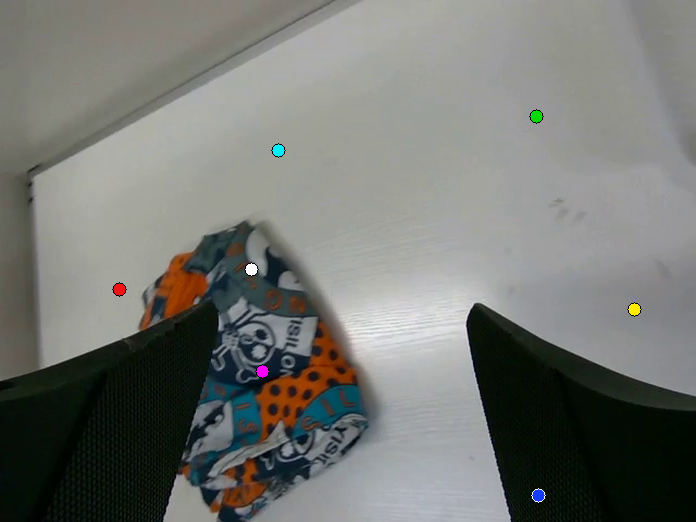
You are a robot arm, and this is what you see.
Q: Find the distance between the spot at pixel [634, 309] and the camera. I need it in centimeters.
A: Estimated at 34.8 cm.
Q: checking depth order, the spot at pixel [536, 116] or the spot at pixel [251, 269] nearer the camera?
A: Should be the spot at pixel [536, 116].
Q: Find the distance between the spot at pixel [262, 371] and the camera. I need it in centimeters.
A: About 43.7 cm.
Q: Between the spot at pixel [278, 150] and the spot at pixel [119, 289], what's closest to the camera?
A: Pretty sure it's the spot at pixel [278, 150].
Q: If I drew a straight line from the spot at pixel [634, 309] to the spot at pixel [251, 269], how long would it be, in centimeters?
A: About 36.2 cm apart.
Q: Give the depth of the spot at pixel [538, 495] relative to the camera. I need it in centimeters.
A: The camera is 9.1 cm from the spot at pixel [538, 495].
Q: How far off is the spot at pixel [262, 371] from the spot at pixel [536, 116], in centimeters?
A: 36.4 cm or so.
